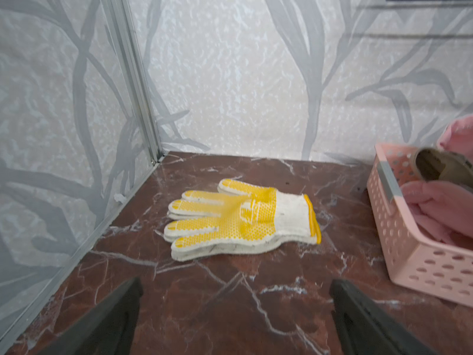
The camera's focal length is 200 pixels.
Ignoring left-right and up-down, how far ahead of the fingers along the gripper's axis is the pink basket @ (469, 277) (mm)? No need to be exact. Reply in plain English.

The approach-axis offset between the TCP and the pink basket @ (469, 277) is 71 mm.

What's the horizontal offset of the pink basket @ (469, 277) from the tool tip in this view (mm)? No need to be exact. Reply in plain English.

The lateral shift required before the jaws line up with the pink basket @ (469, 277) is 234 mm to the right.

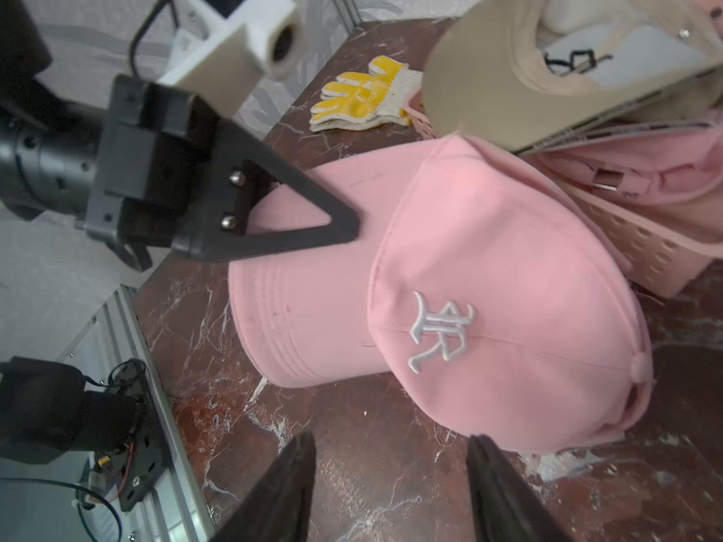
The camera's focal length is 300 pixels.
Ignoring left-right and up-down, how far ahead of the fingers along the gripper's axis is the basket @ (674, 238) (mm)? No need to be exact. Reply in plain English.

The approach-axis offset between the TCP and the basket @ (674, 238) is 99 mm.

What's the horizontal offset of the basket @ (674, 238) from the tool tip in this view (mm)? No need to be exact. Reply in plain English.

The lateral shift required before the jaws line up with the basket @ (674, 238) is 158 mm to the right.

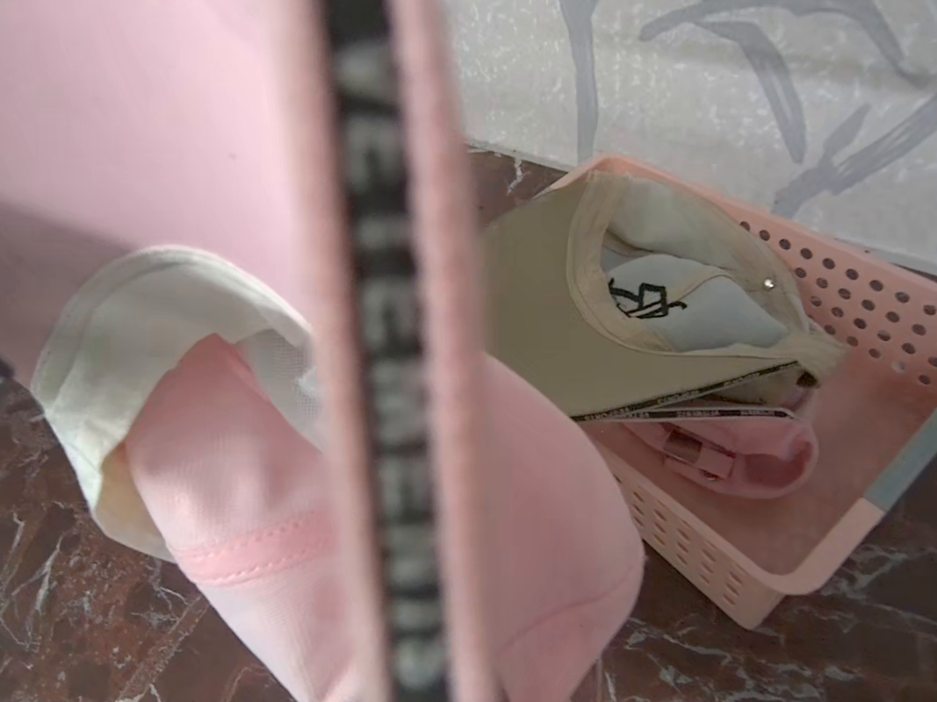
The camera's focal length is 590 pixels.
Ignoring left-right and up-down, how far ahead of the fingers along the gripper's axis is the pink basket @ (933, 345) (mm)? No need to be exact. Reply in plain English.

The approach-axis offset between the TCP and the pink basket @ (933, 345) is 262 mm.

What's the horizontal offset of the pink basket @ (933, 345) from the tool tip in this view (mm)? No need to be exact. Reply in plain English.

The lateral shift required before the jaws line up with the pink basket @ (933, 345) is 299 mm to the right.

